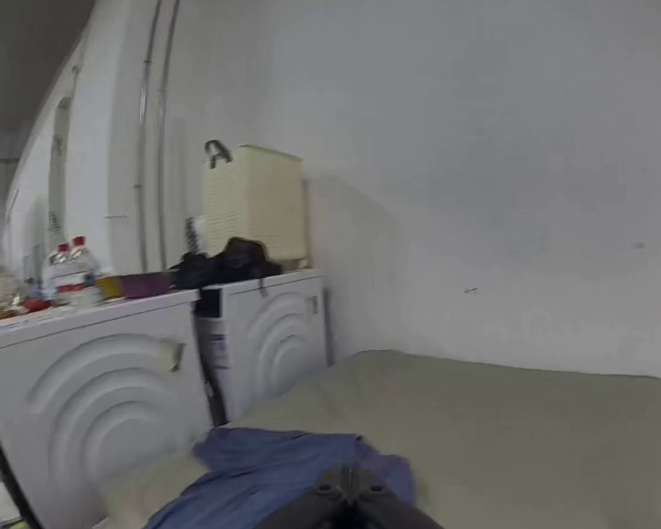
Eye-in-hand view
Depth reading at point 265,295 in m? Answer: 1.09 m
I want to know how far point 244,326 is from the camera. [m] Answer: 1.00 m
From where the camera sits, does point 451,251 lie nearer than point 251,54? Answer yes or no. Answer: Yes
